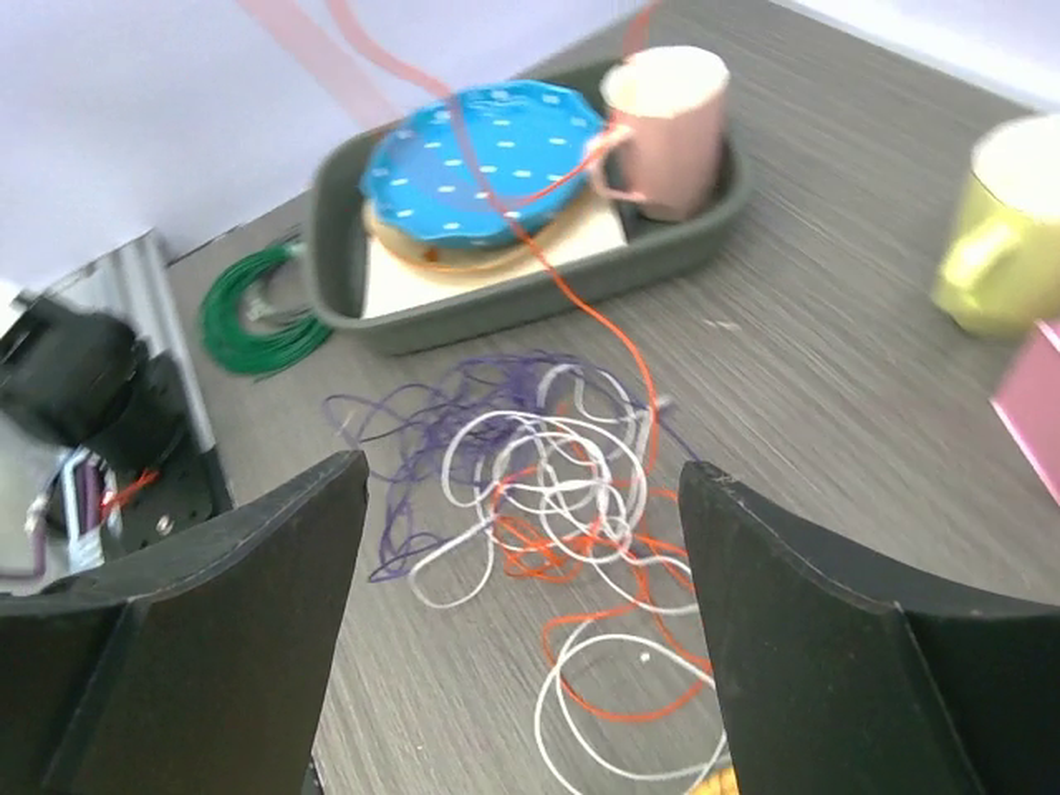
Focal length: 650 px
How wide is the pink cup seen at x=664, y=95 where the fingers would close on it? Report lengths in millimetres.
83

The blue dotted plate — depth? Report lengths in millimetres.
549

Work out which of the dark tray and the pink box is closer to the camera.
pink box

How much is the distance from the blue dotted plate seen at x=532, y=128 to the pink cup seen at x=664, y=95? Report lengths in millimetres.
128

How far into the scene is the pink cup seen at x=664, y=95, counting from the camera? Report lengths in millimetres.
463

